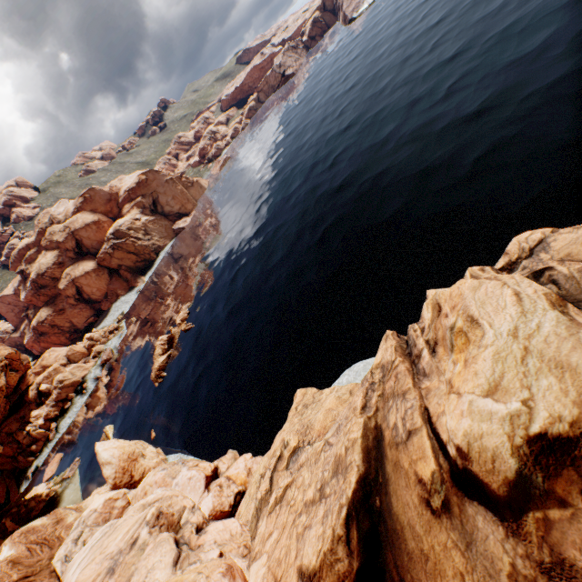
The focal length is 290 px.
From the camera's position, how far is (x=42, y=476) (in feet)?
202

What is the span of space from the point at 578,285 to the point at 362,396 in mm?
8830

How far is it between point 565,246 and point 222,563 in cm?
1638

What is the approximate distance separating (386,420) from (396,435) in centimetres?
110

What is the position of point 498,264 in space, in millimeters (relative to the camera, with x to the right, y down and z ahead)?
(10756, -1389, 15062)

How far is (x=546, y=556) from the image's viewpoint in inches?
235

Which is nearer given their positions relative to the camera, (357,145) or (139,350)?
(357,145)

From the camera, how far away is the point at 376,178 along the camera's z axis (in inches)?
1687

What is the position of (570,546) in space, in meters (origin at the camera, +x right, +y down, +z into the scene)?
(5.53, 5.04, 5.75)

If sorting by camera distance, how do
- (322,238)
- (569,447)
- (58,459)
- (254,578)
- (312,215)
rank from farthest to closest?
(58,459) > (312,215) > (322,238) > (254,578) > (569,447)

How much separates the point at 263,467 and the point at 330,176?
46.1m

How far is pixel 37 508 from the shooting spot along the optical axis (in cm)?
4838

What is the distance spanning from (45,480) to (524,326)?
8366 cm

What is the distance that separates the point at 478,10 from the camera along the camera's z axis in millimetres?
50969

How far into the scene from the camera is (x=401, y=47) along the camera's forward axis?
6431cm

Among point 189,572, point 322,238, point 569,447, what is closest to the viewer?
point 569,447

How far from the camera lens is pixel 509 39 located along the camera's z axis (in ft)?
133

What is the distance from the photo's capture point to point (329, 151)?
58625 millimetres

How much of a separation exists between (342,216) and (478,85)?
2486 centimetres

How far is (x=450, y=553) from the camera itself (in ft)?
23.9

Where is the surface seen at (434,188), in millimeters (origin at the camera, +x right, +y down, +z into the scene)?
(16781, -11986, 34094)

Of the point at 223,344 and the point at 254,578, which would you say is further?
the point at 223,344

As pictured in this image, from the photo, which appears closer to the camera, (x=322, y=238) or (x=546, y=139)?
(x=546, y=139)
